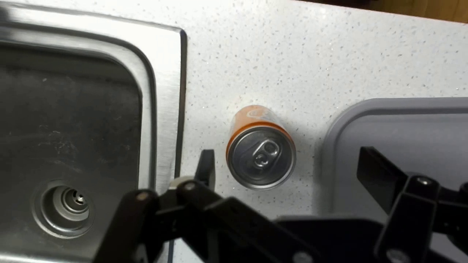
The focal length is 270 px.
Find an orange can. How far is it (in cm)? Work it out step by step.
Position in the image: (260, 149)
Edges: (228, 141), (296, 155)
Apparent size = √((296 - 228)² + (155 - 141)²) = 69 px
Actual size ≈ 5.3 cm
Distance = focal length × actual size / apparent size = 270 × 5.3 / 69 = 20.7 cm
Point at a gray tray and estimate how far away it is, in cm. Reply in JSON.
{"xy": [415, 128], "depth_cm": 30.5}
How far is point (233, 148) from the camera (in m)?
0.20
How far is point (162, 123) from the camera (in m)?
0.31
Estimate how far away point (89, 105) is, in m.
0.43
